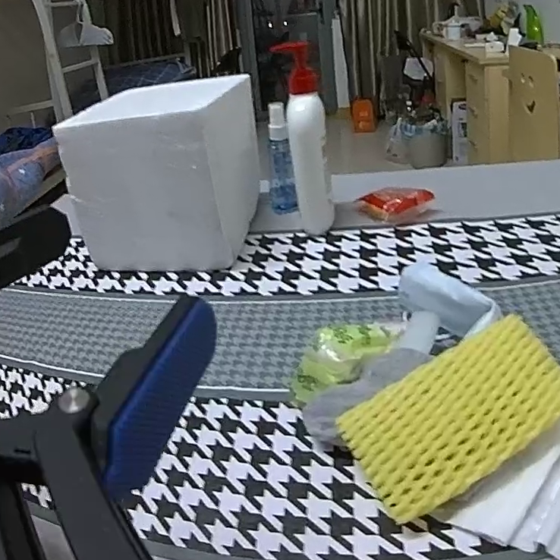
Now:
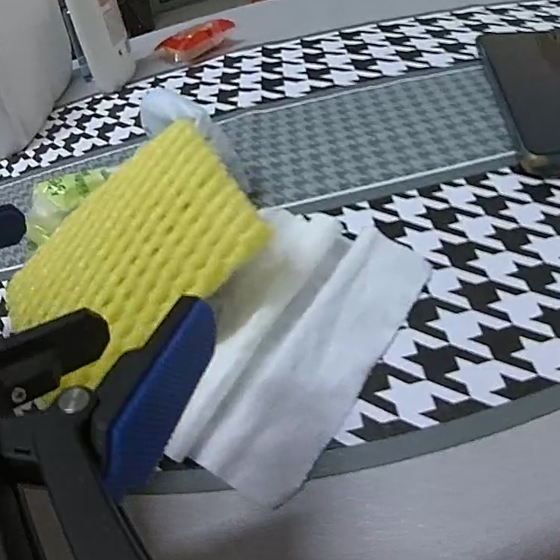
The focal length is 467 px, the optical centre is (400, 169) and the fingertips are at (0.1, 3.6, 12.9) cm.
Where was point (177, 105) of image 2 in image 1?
[455, 286]
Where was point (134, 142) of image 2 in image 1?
[369, 295]
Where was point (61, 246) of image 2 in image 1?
[411, 397]
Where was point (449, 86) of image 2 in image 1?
out of view
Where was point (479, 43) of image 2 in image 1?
out of view
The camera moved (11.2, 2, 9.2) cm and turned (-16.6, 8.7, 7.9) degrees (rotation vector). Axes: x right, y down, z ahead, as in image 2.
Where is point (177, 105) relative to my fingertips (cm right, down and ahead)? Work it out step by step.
In image 1: (455, 286)
Lens distortion: too large to triangulate
Depth ~ 22.4 cm
Right of the camera ~ -11.8 cm
Down from the camera ~ -3.3 cm
From the fingertips = (right, down, depth) - fingertips = (-11.8, -3.3, 22.4) - (0.1, 3.6, 12.9) = (-11.9, -6.9, 9.5) cm
Between the fingers? no
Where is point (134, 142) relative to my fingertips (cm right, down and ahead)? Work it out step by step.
In image 1: (369, 295)
Lens distortion: too large to triangulate
Depth ~ 29.4 cm
Right of the camera ~ -19.0 cm
Down from the camera ~ -1.9 cm
From the fingertips = (right, down, depth) - fingertips = (-19.0, -1.9, 29.4) - (0.1, 3.6, 12.9) = (-19.1, -5.5, 16.5) cm
Between the fingers? no
